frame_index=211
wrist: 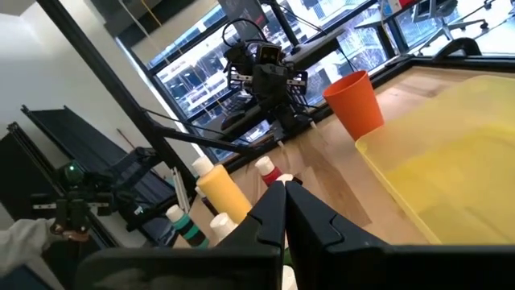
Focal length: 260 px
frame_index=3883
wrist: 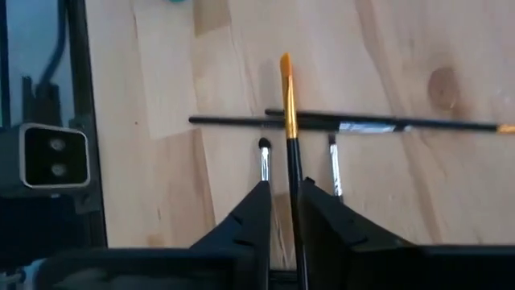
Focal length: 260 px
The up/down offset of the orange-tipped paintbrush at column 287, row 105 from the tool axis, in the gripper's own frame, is 2.1 centimeters up.
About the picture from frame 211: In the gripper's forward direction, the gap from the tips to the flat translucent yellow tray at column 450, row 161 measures 21.3 centimeters.
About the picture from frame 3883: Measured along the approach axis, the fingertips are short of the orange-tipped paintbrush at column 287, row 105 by 6.5 centimeters.
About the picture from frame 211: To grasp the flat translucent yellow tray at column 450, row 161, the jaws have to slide right.
